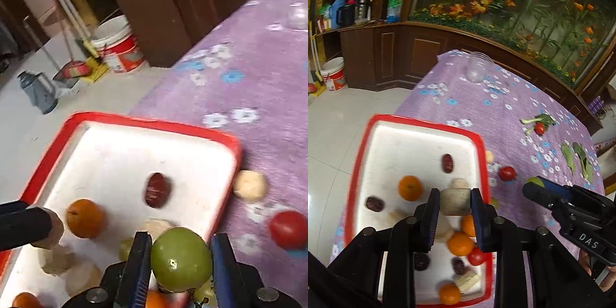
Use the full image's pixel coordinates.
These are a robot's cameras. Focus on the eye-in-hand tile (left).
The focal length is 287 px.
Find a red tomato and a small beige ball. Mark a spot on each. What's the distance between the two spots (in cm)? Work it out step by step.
Red tomato: pixel (290, 228), depth: about 19.5 cm
Small beige ball: pixel (249, 185), depth: about 23.1 cm
Offset across the image: about 3.7 cm
Depth offset = 23.1 - 19.5 = 3.6 cm
Straight-line distance = sqrt(offset across the image^2 + depth offset^2) = sqrt(3.7^2 + 3.6^2) = 5.2 cm
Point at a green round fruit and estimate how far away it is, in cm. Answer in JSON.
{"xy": [181, 258], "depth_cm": 11.1}
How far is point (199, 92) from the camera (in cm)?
34.5
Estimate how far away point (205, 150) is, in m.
0.277
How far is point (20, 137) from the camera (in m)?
2.001
